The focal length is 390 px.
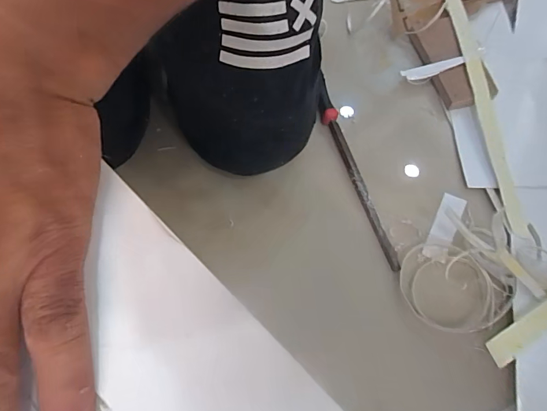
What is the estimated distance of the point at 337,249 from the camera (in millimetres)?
448

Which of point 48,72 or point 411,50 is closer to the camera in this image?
point 48,72

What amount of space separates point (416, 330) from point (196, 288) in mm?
328

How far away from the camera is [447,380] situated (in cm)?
37.8

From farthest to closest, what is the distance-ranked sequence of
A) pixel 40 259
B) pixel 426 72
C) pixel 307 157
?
pixel 426 72 → pixel 307 157 → pixel 40 259

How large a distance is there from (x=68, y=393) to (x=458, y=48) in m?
0.581

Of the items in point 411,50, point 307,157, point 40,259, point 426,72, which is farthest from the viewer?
point 411,50

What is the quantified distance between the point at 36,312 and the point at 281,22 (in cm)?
30.1

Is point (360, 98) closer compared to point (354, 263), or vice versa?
point (354, 263)

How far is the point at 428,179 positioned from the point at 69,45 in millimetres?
454

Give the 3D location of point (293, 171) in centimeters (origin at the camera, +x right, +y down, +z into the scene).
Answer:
(2.4, -4.1, 46.5)

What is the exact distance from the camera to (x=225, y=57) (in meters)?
0.357

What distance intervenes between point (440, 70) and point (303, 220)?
282mm

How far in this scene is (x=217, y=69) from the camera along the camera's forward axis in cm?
36.6

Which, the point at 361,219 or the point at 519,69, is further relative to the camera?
the point at 519,69

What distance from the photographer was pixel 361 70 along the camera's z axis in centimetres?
59.0

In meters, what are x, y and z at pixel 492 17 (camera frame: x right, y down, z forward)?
(0.312, -0.268, 0.553)

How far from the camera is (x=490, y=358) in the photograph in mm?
378

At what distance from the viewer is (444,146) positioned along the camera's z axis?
50.4cm

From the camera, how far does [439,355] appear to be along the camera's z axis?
1.277 ft

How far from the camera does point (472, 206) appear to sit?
46.4 centimetres

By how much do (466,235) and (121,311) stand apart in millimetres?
396

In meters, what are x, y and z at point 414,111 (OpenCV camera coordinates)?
(0.197, -0.132, 0.543)
